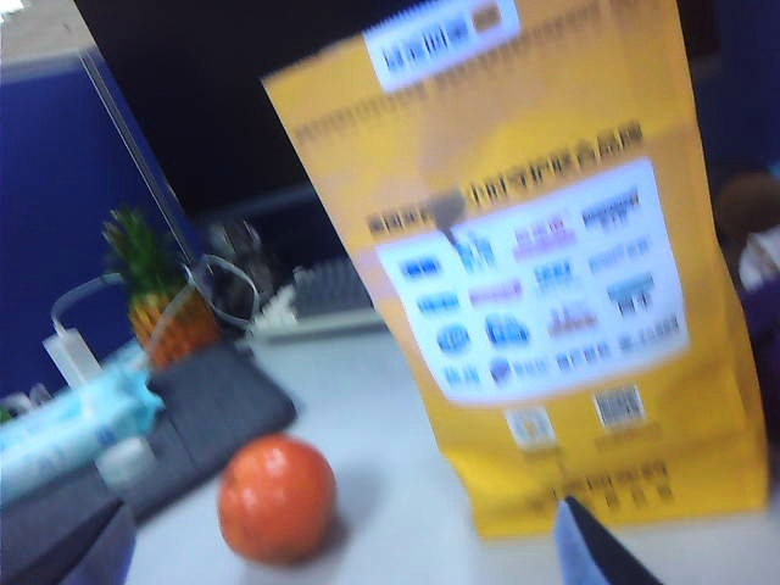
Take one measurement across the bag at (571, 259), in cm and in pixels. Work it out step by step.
True span ~ 14.5 cm
Endpoints: (375, 302), (712, 229)
Span in the image = sqrt((712 - 375)**2 + (302 - 229)**2) = 345 px
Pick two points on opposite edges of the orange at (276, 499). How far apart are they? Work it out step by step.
True span ~ 7.3 cm
Endpoints: (221, 489), (333, 510)
Span in the image = sqrt((333 - 221)**2 + (510 - 489)**2) = 114 px
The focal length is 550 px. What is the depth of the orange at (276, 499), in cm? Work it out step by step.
Depth = focal length * true span / span in the image = 550 * 7.3 / 114 = 35.2 cm
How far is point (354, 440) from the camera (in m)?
0.475
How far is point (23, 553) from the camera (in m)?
0.449
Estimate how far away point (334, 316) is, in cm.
66.8
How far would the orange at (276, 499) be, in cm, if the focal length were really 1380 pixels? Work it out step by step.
Depth = focal length * true span / span in the image = 1380 * 7.3 / 114 = 88.4 cm
